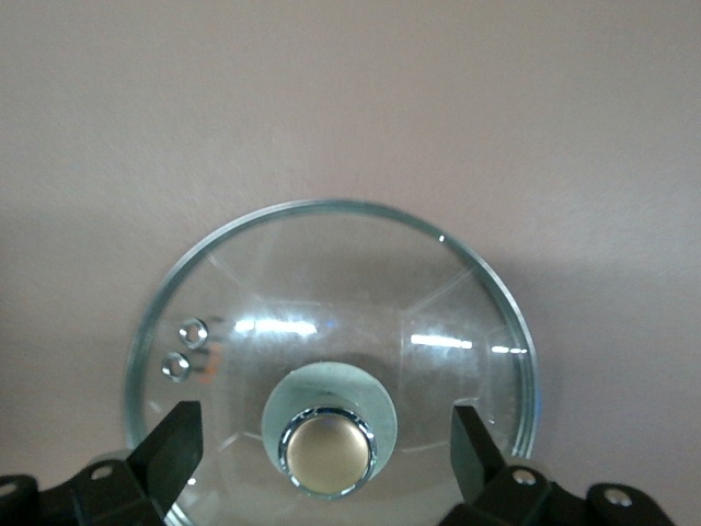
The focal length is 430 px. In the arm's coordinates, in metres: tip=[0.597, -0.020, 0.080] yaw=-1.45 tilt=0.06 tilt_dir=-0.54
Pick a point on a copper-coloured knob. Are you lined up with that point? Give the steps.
Copper-coloured knob: at (326, 450)
Going straight down, the gripper lands at: (330, 384)
Offset right in the picture: about -0.001 m
Offset up in the picture: about -0.023 m
Picture right, in the arm's axes = (cos(yaw), sin(yaw)) = (cos(-1.45), sin(-1.45)) = (0.121, -0.993)
Picture up, in the arm's axes = (-sin(yaw), cos(yaw)) = (0.993, 0.121)
Move = offset right * picture right + offset up * picture up = -0.001 * (0.121, -0.993) + (-0.023) * (0.993, 0.121) = (-0.023, -0.002) m
Goal = tip + move = (0.597, -0.020) + (-0.023, -0.002) = (0.574, -0.022) m
Distance to move = sqrt((-0.023)^2 + (-0.002)^2) = 0.023 m
Lined up (within 0.02 m)? 0.023 >= 0.02, so no
